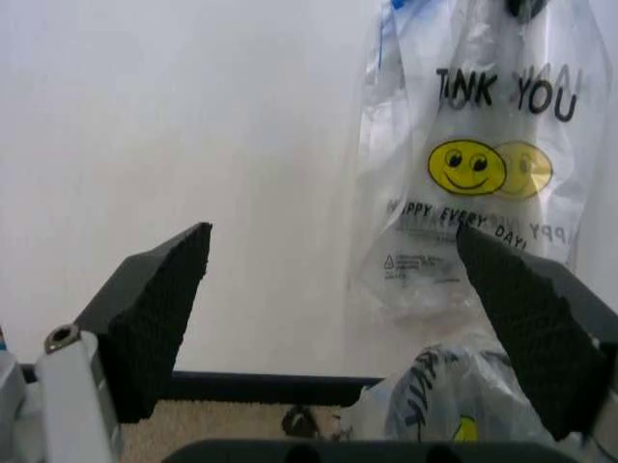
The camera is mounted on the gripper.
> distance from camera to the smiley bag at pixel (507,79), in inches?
Estimated at 16.1 inches.
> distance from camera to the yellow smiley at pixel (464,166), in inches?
Estimated at 17.7 inches.
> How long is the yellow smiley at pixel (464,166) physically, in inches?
Around 4.0 inches, longest side.
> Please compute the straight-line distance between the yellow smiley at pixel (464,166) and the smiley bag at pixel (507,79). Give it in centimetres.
The distance is about 9.6 centimetres.
